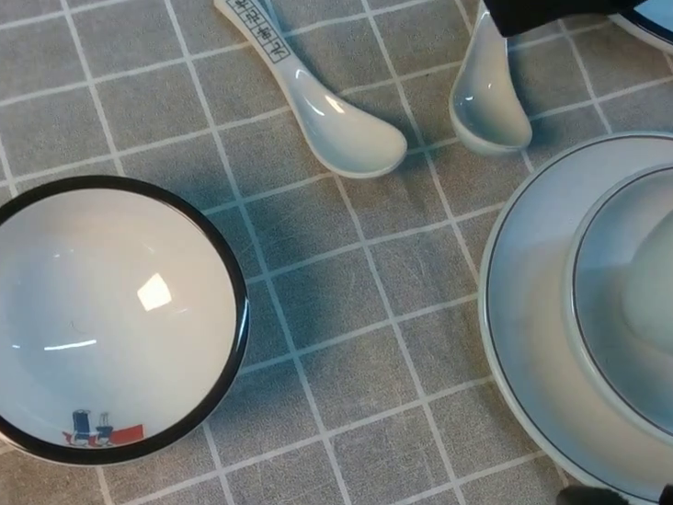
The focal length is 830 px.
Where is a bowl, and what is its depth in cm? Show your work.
Position in the image: (95, 302)
Edge pixels: (95, 176), (95, 464)
Size in pixels = 464 - 176 = 288 px
Physical size ≈ 11.4 cm
Depth = focal length × physical size / size in pixels = 830 × 11.4 / 288 = 32.9 cm
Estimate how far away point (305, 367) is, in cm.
37.7
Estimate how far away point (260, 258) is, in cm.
38.7
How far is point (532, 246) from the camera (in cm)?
39.0
